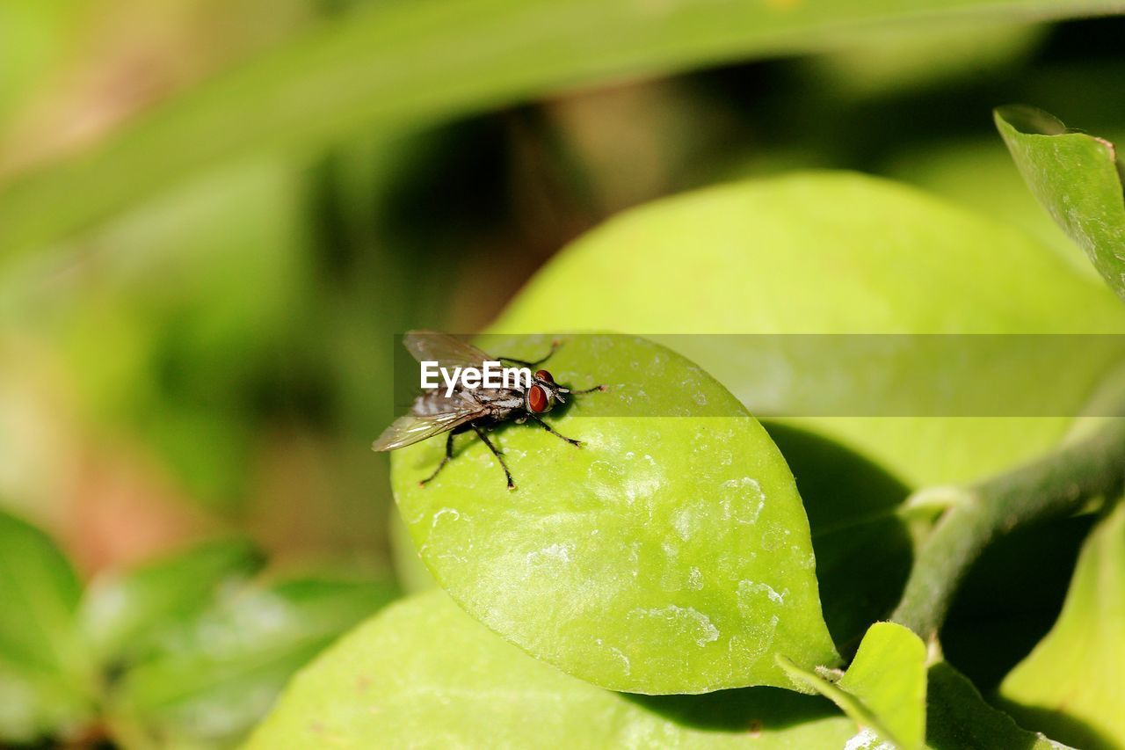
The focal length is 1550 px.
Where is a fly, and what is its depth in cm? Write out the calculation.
Pixel: (473, 401)
Edge pixels: (381, 435), (603, 389)
Span in pixels = √((603 - 381)² + (435 - 389)²) = 227 px
Physical span ≈ 1.4 cm
Distance from the camera = focal length · physical span / span in pixels = 1550 · 1.4 / 227 = 9.6 cm
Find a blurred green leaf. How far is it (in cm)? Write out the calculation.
Pixel: (510, 698)
Edge pixels: (293, 680), (852, 725)
Span in pixels = √((852 - 293)² + (725 - 680)²) = 561 px
Physical span ≈ 2.8 cm
Distance from the camera = focal length · physical span / span in pixels = 1550 · 2.8 / 561 = 7.7 cm
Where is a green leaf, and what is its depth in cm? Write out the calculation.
Pixel: (627, 528)
Edge pixels: (398, 450), (816, 606)
Span in pixels = √((816 - 398)² + (606 - 450)²) = 446 px
Physical span ≈ 2.0 cm
Distance from the camera = focal length · physical span / span in pixels = 1550 · 2.0 / 446 = 7.0 cm
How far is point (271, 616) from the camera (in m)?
0.11
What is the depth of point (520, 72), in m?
0.13
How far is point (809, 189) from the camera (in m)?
0.10
